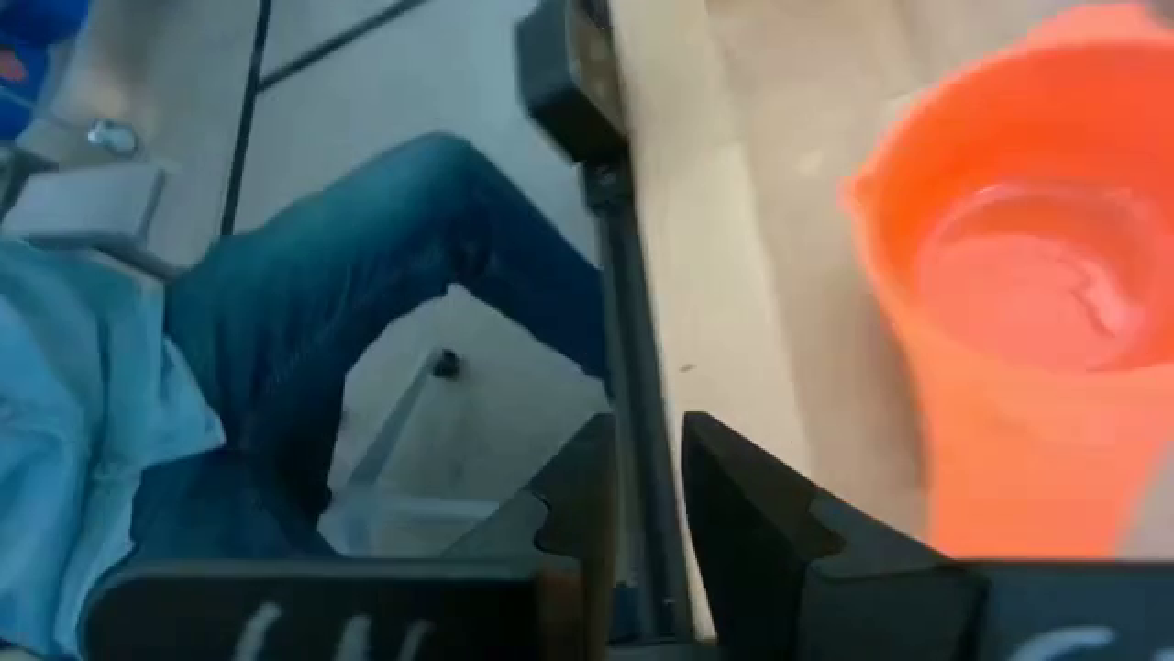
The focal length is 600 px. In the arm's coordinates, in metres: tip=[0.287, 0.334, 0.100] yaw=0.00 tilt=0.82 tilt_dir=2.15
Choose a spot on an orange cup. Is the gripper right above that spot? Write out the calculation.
Orange cup: at (1013, 186)
Spot straight below the gripper: (776, 470)
Error right in the picture ≈ 0.076 m
Error up in the picture ≈ 0.079 m
Picture right, in the arm's axes = (cos(yaw), sin(yaw)) = (cos(0.00), sin(0.00)) = (1.000, 0.000)
Picture up, in the arm's axes = (-sin(yaw), cos(yaw)) = (0.000, 1.000)
Move = error right * picture right + error up * picture up = 0.076 * (1.000, 0.000) + 0.079 * (0.000, 1.000) = (0.076, 0.079) m
Goal = tip + move = (0.287, 0.334) + (0.076, 0.079) = (0.363, 0.413) m
Distance to move = sqrt(0.076^2 + 0.079^2) = 0.110 m
Lined up (within 0.02 m)? 0.110 >= 0.02, so no
